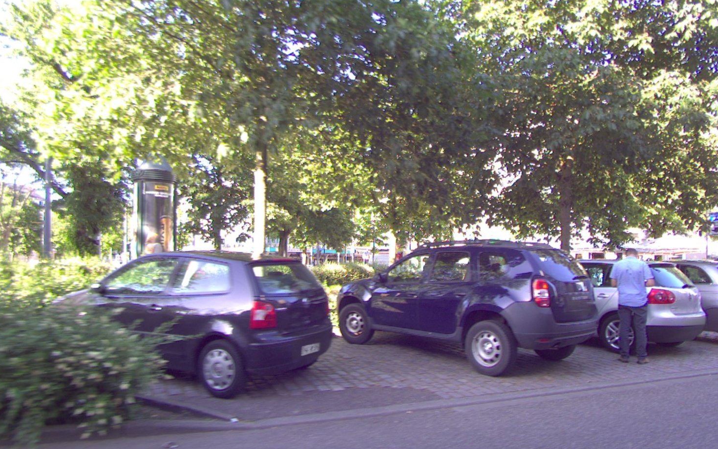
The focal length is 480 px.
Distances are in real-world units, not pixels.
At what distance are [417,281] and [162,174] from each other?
13299 millimetres

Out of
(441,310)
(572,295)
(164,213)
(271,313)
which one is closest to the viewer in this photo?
(271,313)

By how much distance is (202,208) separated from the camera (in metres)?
20.0

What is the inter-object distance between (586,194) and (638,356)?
7.31 meters

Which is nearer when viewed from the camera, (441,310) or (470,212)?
(441,310)

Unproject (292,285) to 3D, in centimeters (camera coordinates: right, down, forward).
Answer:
(-77, 67, 550)

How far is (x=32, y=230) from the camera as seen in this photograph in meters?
71.0

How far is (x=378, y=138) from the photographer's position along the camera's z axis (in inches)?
283

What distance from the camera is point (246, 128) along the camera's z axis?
660 cm

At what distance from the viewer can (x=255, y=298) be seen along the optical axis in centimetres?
474

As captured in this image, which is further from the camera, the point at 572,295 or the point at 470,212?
the point at 470,212

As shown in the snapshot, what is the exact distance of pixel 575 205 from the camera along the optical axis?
50.3 ft

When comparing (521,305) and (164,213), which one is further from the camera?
(164,213)

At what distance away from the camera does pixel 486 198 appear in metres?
13.2

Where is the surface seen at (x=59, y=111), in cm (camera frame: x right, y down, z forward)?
(-515, -186, 833)

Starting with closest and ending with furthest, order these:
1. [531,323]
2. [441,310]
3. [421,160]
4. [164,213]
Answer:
[531,323], [441,310], [421,160], [164,213]

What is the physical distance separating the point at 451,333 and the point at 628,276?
9.48 feet

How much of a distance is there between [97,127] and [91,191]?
2874 centimetres

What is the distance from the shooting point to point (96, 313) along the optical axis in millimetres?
4161

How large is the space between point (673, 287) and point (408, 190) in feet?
16.3

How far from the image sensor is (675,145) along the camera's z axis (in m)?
11.9

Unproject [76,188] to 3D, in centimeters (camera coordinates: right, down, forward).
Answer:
(-1998, -241, 3398)

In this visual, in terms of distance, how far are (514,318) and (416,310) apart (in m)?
1.58
